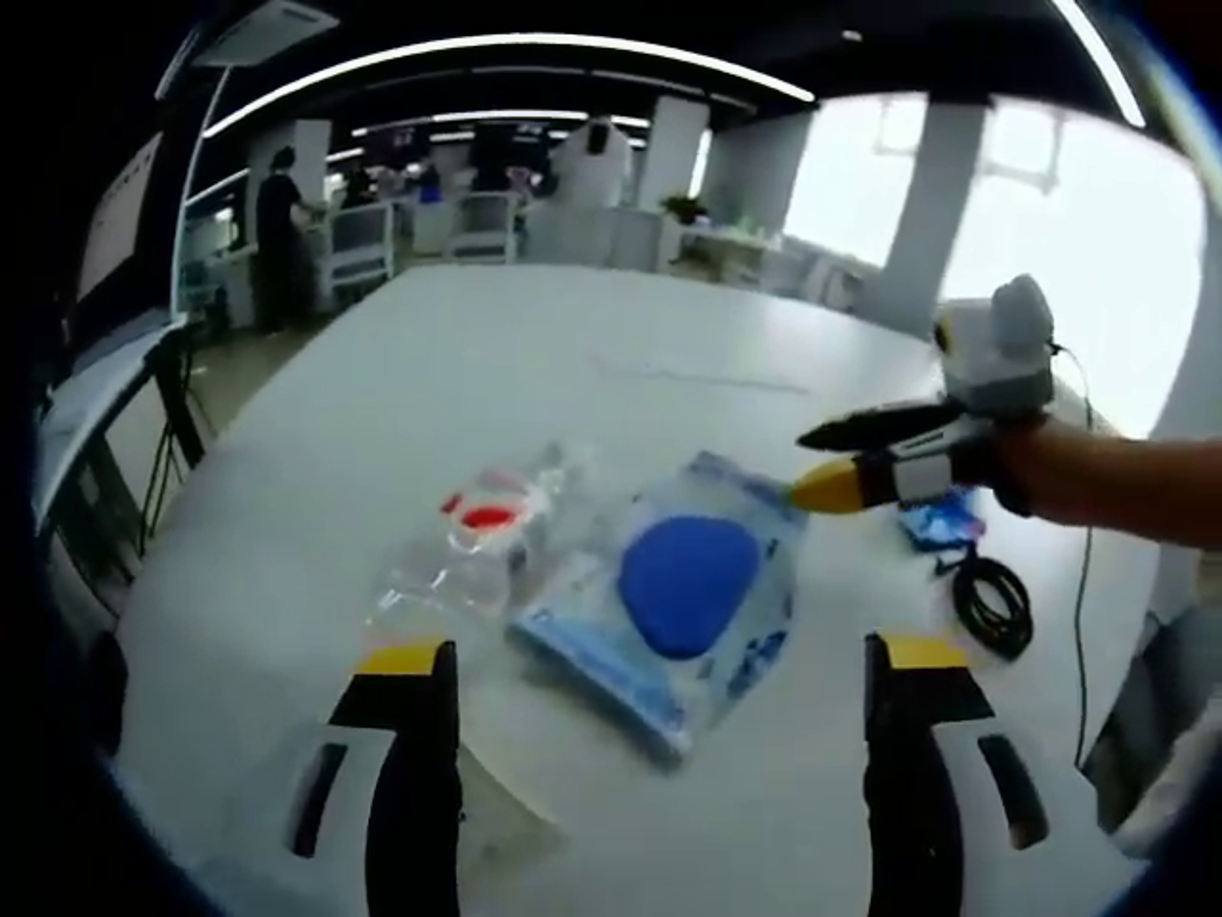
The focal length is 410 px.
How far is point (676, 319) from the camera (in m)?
0.657
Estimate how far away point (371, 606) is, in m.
0.186
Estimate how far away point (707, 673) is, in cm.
19.2
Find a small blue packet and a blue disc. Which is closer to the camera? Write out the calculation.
Small blue packet: at (944, 524), depth ≈ 32.8 cm
Blue disc: at (690, 572), depth ≈ 23.9 cm
Comparison: 23.9 < 32.8
Answer: blue disc
